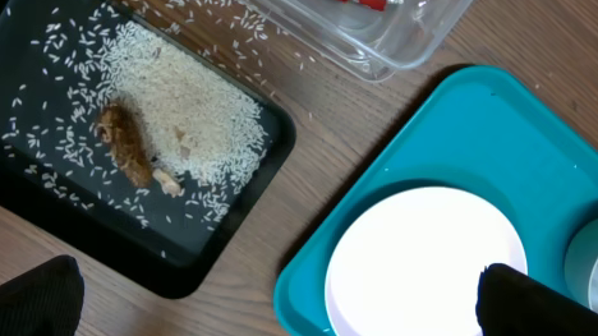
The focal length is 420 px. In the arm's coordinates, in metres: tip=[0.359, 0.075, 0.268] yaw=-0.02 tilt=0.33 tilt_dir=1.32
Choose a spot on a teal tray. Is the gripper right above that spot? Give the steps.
Teal tray: pixel (483, 143)
Spot straight below the gripper: (256, 129)
Error right in the image ≈ 0.208 m
Error up in the image ≈ -0.012 m
Image right, in the arm's axes = (cos(yaw), sin(yaw)) = (cos(-0.02), sin(-0.02)) = (1.000, -0.020)
Image up, in the arm's axes = (-sin(yaw), cos(yaw)) = (0.020, 1.000)
Move = error right · image right + error up · image up = 0.208 · (1.000, -0.020) + (-0.012) · (0.020, 1.000) = (0.208, -0.016) m
New position = tip + move = (0.359, 0.075) + (0.208, -0.016) = (0.567, 0.059) m
Distance to move = √(0.208² + (-0.016)²) = 0.209 m
Lined up (within 0.02 m)? 0.209 ≥ 0.02, so no
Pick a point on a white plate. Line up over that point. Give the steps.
White plate: pixel (415, 251)
Spot straight below the gripper: (256, 129)
Error right in the image ≈ 0.149 m
Error up in the image ≈ -0.114 m
Image right, in the arm's axes = (cos(yaw), sin(yaw)) = (cos(-0.02), sin(-0.02)) = (1.000, -0.020)
Image up, in the arm's axes = (-sin(yaw), cos(yaw)) = (0.020, 1.000)
Move = error right · image right + error up · image up = 0.149 · (1.000, -0.020) + (-0.114) · (0.020, 1.000) = (0.147, -0.117) m
New position = tip + move = (0.359, 0.075) + (0.147, -0.117) = (0.506, -0.042) m
Distance to move = √(0.147² + (-0.117)²) = 0.188 m
Lined up before the move (within 0.02 m)? 0.188 ≥ 0.02, so no
